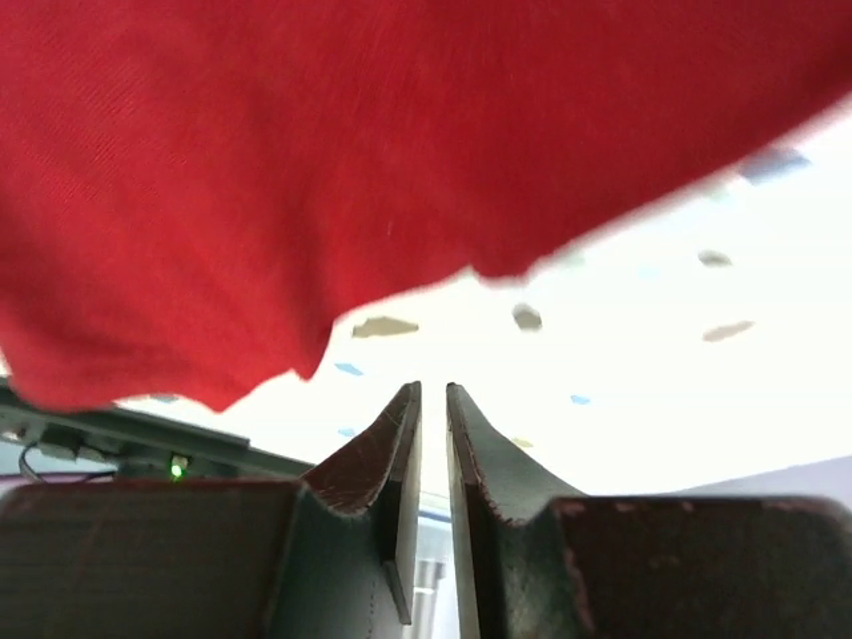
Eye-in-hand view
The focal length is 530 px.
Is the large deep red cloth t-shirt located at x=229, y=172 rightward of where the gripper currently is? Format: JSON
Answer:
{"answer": false}
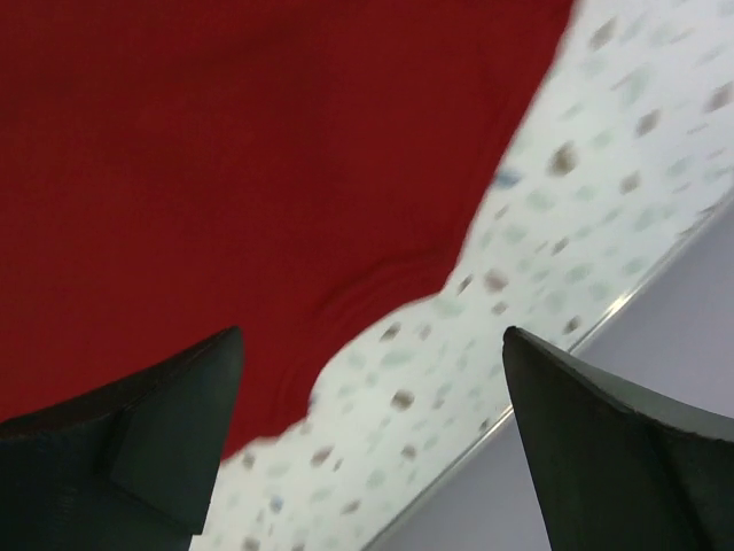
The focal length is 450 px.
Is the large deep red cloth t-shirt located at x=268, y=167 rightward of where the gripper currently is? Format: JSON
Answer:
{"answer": false}
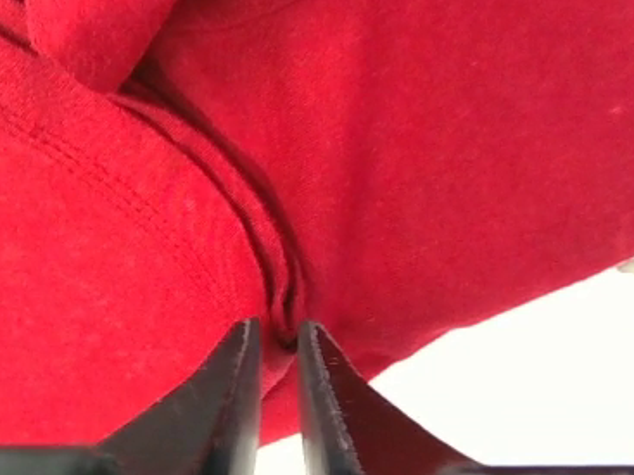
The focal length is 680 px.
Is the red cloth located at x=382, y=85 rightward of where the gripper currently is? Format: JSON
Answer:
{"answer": true}
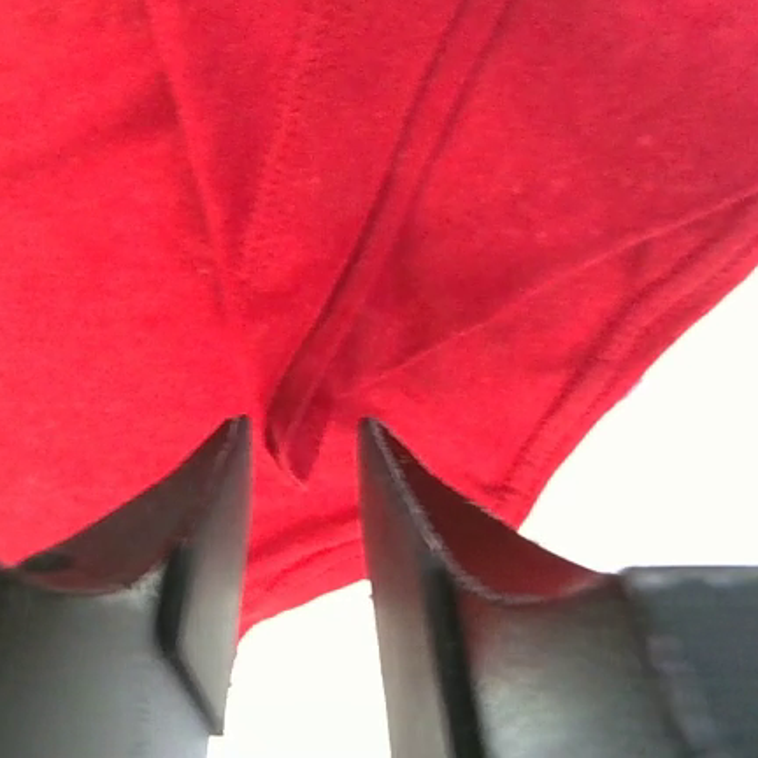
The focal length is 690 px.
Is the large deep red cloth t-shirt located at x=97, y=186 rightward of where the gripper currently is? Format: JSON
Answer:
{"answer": false}
